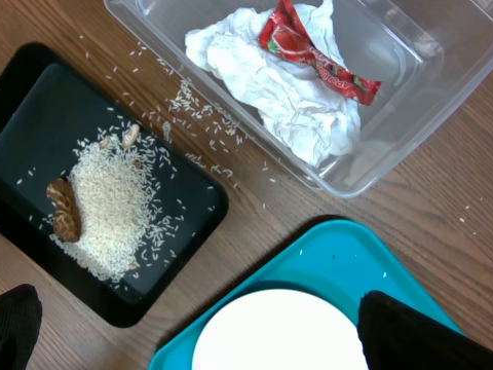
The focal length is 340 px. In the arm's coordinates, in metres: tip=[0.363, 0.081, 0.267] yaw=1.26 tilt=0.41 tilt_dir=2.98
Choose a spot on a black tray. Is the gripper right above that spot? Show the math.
Black tray: at (43, 111)
Where the gripper would land: (217, 206)
Gap right in the image ~ -0.197 m
Gap up in the image ~ 0.103 m
Image right, in the arm's axes = (cos(yaw), sin(yaw)) = (cos(1.26), sin(1.26)) = (0.306, 0.952)
Image up, in the arm's axes = (-sin(yaw), cos(yaw)) = (-0.952, 0.306)
Move = gap right * image right + gap up * image up = -0.197 * (0.306, 0.952) + 0.103 * (-0.952, 0.306) = (-0.158, -0.156) m
New position = tip + move = (0.363, 0.081) + (-0.158, -0.156) = (0.205, -0.075) m
Length of the move = sqrt((-0.158)**2 + (-0.156)**2) = 0.222 m
Lined up (within 0.02 m)? 0.222 >= 0.02, so no
